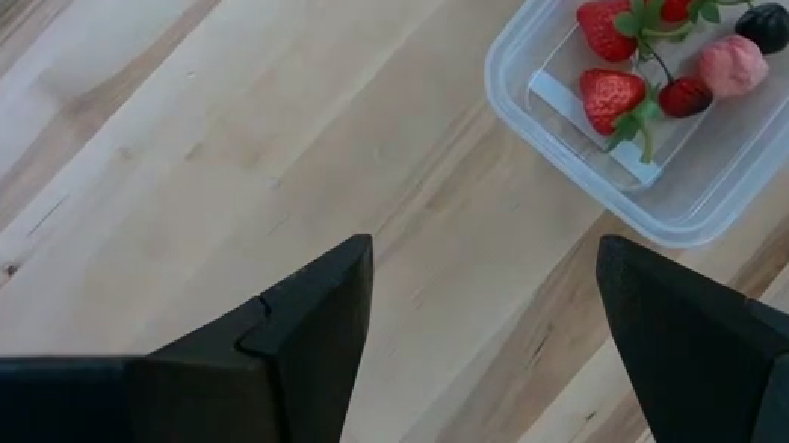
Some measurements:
(1) How much further along its pointing direction must the tool tip go to reach the level of the red strawberry near (609,43)?
Solution: 0.149 m more.
(2) Up or down, in the image from the gripper's camera, to point the fingers at the red strawberry near (609,43)?
Solution: Up in the wrist-cam view.
(3) Which direction and how far sideways to align the fingertips with the red strawberry near (609,43)?
Solution: Looks like 0.066 m right.
